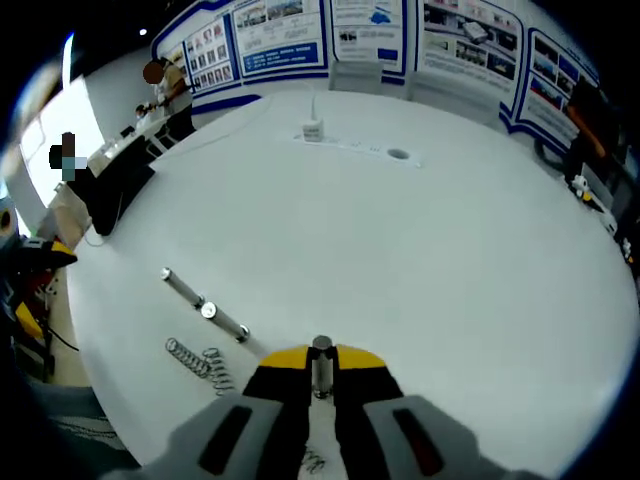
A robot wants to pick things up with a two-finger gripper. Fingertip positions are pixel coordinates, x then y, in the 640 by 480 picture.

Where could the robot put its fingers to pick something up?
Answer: [[217, 342], [240, 307]]

